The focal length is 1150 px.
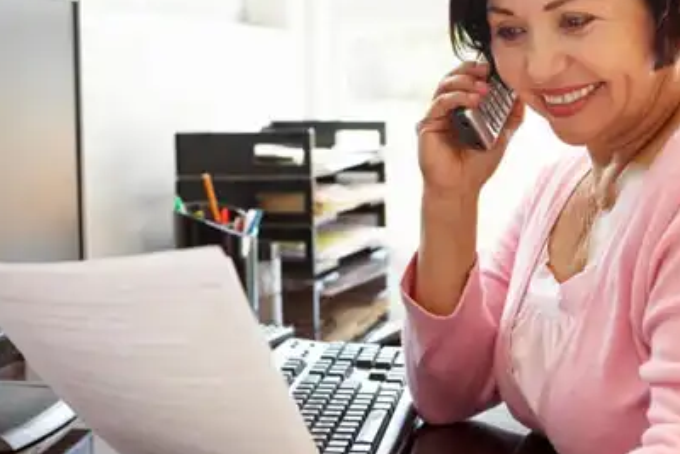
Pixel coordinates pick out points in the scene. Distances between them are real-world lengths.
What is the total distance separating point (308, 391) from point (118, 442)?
1.24 feet

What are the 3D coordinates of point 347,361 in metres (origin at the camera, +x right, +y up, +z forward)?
(0.01, -0.14, 1.19)

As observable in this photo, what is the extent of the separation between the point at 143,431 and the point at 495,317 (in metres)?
0.51

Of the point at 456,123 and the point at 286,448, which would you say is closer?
the point at 286,448

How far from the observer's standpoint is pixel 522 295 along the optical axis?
3.25ft

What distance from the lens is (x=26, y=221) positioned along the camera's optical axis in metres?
1.12

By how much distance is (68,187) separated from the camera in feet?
4.01

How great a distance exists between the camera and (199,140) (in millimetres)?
1731

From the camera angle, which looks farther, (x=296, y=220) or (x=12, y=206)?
(x=296, y=220)

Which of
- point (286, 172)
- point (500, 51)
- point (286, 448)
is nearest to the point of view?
point (286, 448)

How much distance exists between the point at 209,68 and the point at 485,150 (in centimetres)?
104

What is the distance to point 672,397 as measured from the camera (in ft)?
2.28

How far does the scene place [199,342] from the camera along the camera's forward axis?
55cm

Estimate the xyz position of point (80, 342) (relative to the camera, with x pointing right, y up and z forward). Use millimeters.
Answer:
(-134, -59, 591)

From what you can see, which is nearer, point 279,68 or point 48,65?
point 48,65

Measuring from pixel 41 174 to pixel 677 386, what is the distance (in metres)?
0.70

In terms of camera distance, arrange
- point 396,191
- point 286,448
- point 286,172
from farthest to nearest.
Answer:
point 396,191 → point 286,172 → point 286,448

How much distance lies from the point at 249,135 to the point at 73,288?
118 cm

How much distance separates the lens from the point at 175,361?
1.85ft

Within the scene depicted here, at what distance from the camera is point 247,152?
1.73 metres

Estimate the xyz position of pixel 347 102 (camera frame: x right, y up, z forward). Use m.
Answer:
(0.02, 0.27, 2.48)

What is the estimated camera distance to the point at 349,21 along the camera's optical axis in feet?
8.03

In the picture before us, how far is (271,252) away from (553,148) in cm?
77
